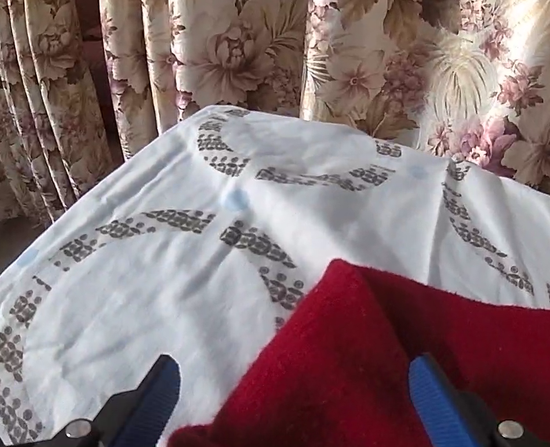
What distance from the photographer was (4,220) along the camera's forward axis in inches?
49.84

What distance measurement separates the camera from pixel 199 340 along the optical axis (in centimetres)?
14.9

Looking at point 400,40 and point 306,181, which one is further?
point 400,40

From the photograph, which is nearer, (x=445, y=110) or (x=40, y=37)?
(x=445, y=110)

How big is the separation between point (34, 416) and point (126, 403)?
0.273 feet

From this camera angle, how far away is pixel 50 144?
77.2cm

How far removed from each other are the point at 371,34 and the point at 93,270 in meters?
0.41

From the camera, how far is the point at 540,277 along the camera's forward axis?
0.18 m

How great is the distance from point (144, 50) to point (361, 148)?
44.1 centimetres

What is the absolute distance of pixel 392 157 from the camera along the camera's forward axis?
273mm

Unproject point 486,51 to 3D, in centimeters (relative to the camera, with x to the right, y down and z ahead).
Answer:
(24.3, -21.1, 33.1)

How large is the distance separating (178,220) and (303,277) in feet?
0.28

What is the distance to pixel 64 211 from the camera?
95.1 cm

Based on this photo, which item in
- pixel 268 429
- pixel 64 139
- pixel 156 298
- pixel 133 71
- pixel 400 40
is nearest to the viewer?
pixel 268 429

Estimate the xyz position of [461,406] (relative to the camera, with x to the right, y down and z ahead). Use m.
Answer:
(0.049, 0.047, 0.076)

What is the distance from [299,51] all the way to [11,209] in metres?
1.34

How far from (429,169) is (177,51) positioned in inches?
14.56

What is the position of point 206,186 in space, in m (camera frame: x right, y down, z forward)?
(-0.046, -0.025, 0.236)

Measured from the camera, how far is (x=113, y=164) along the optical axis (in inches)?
36.41

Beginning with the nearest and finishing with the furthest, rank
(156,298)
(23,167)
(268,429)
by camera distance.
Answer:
(268,429) < (156,298) < (23,167)

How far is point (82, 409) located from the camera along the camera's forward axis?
0.12 meters

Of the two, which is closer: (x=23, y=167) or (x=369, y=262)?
(x=369, y=262)

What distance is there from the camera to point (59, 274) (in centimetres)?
17.6
